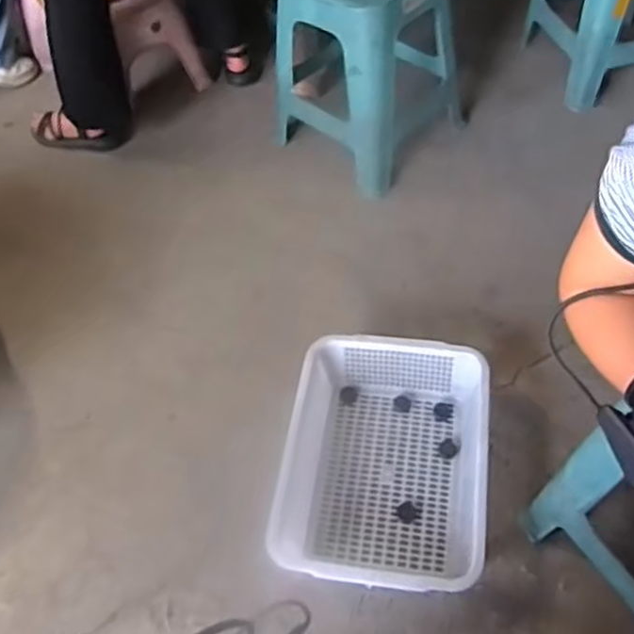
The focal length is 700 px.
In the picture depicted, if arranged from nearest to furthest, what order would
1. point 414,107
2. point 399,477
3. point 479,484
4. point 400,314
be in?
1. point 479,484
2. point 399,477
3. point 400,314
4. point 414,107

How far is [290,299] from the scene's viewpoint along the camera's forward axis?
1.507m

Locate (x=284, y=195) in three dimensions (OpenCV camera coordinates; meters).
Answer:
(-0.072, -0.293, 1.654)

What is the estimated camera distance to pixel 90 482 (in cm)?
134.6

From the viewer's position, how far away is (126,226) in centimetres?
171.0

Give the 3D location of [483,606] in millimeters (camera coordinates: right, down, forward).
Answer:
(276, 466, 1160)

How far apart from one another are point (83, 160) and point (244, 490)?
1.038 metres

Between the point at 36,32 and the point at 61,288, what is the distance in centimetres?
90.4

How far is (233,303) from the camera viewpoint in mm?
1491

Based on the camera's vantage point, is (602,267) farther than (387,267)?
No

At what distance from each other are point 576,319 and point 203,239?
1.135 metres

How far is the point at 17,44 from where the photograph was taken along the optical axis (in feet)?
6.681

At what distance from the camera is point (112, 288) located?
5.206 feet

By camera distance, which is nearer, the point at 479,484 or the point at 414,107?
the point at 479,484

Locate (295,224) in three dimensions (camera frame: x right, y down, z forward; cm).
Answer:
(-4.4, -21.6, 160.1)

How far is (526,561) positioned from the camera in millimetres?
1188

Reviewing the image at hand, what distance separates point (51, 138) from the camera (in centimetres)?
185.0

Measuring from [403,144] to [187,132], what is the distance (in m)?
0.574

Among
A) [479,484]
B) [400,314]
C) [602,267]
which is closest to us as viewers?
[602,267]

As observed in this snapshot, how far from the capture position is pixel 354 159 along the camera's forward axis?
1.610 meters

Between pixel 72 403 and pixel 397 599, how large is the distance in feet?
2.409

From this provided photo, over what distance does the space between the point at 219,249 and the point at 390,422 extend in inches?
22.31
